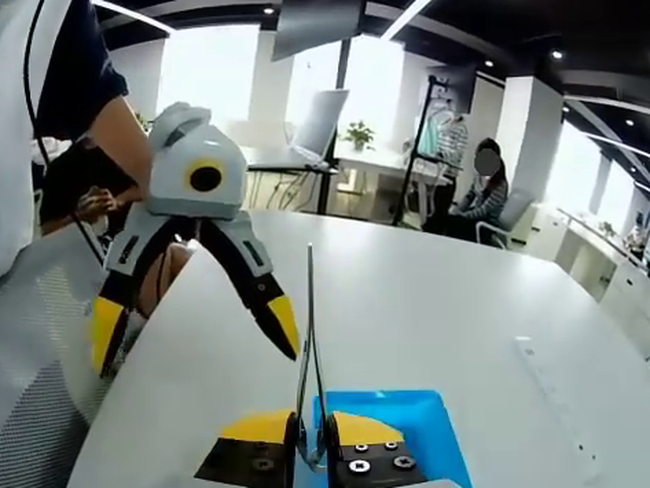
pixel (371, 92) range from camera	3.70 m.
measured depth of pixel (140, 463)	0.16 m.
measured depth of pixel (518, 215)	1.86 m.
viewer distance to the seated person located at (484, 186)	1.98 m.
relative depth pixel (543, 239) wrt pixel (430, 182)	0.39 m.
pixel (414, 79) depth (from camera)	3.66 m.
